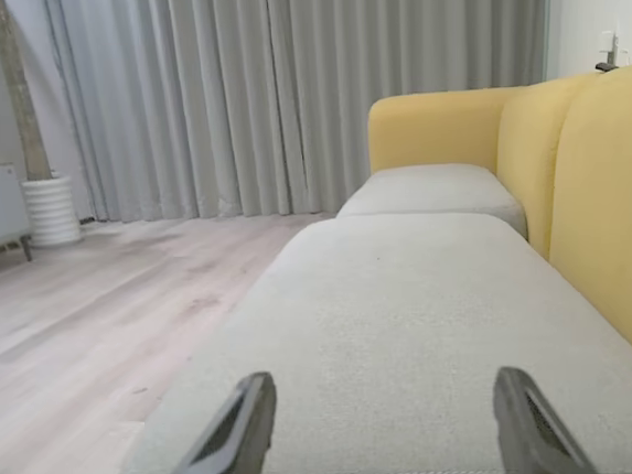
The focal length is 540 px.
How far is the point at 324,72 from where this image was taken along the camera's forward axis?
11.298ft

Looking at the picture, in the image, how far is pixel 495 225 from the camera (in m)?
1.22

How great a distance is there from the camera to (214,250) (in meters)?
2.76

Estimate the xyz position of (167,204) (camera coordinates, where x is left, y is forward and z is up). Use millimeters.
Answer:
(960, 3786, 193)

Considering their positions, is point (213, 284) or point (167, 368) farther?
point (213, 284)

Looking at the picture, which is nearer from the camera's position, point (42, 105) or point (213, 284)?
point (213, 284)

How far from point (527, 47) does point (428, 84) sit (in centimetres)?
58.0

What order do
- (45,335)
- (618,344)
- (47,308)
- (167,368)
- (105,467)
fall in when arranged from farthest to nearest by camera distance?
(47,308)
(45,335)
(167,368)
(105,467)
(618,344)

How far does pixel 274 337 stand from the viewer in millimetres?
657

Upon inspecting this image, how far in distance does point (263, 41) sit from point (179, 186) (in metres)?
1.03

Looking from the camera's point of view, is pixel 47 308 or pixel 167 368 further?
pixel 47 308

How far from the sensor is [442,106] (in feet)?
8.35

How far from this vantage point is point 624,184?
79.5 centimetres

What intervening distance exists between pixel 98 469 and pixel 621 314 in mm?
976

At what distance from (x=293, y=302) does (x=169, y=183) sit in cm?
315.0

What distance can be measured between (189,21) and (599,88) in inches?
115.25

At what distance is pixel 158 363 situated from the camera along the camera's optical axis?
4.941 feet

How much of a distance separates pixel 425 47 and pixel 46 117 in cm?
228.0

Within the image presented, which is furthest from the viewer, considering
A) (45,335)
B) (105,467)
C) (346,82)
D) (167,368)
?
(346,82)

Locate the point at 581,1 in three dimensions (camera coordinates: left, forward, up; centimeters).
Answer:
(-108.3, 230.8, 95.4)

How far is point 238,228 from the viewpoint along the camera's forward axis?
129.14 inches

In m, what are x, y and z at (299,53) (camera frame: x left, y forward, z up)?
(0.082, 3.455, 1.046)

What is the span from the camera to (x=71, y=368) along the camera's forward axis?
1517 millimetres
